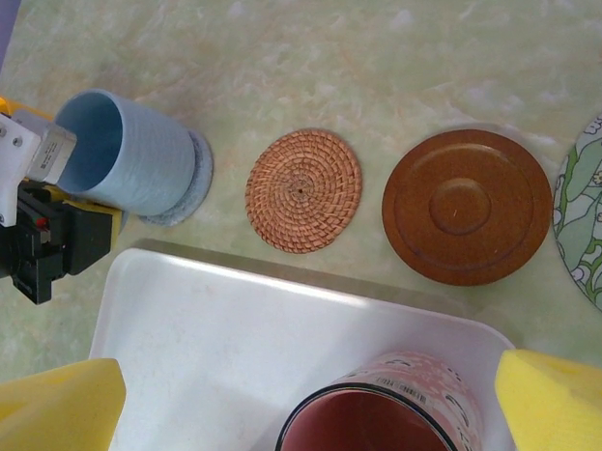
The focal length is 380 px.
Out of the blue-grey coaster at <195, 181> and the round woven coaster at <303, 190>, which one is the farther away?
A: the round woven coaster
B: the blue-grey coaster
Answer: B
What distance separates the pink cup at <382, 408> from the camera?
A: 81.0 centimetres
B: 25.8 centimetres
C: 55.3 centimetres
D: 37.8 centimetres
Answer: B
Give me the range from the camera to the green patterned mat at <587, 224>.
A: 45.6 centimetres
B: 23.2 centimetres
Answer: B
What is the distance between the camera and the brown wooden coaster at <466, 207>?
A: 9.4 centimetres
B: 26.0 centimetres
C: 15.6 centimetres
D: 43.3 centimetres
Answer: B
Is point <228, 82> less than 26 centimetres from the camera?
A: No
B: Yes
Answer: A
